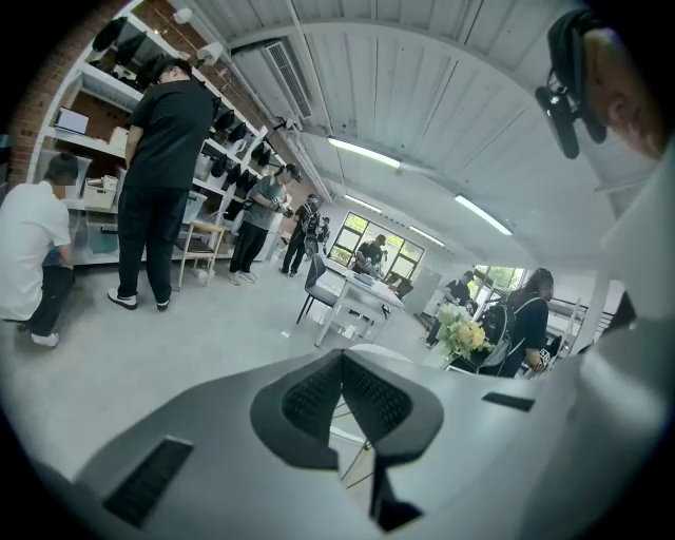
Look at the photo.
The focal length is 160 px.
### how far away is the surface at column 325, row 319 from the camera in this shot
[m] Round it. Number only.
2.2

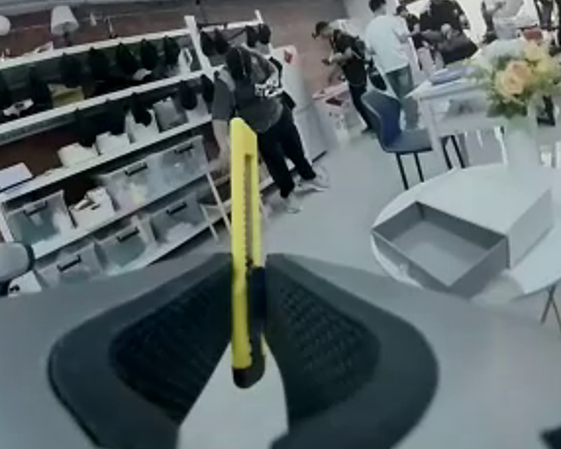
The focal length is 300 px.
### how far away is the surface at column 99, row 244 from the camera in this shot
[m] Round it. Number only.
1.9

